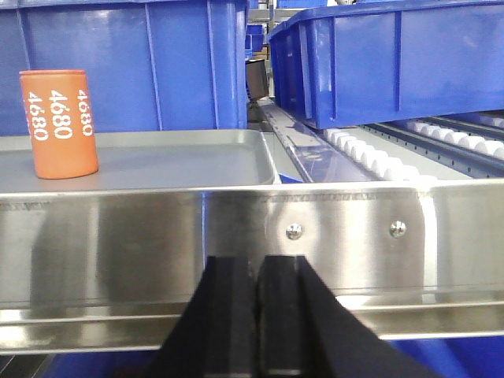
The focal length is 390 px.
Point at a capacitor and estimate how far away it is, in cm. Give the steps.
Location: (64, 122)
Opposite edges: (52, 70), (67, 178)
Apparent span = sqrt((67 - 52)**2 + (178 - 70)**2) = 109 px
Real span ~ 8.2 cm
Distance from the camera = focal length * real span / apparent span = 390 * 8.2 / 109 = 29.3 cm
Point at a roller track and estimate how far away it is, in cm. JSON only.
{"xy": [378, 153], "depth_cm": 41.2}
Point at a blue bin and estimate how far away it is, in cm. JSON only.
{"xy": [394, 56], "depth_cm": 59.8}
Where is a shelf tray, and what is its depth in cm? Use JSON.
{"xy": [180, 157], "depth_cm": 38.6}
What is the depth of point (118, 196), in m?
0.202
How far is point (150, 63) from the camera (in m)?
0.442
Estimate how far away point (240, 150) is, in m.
0.410
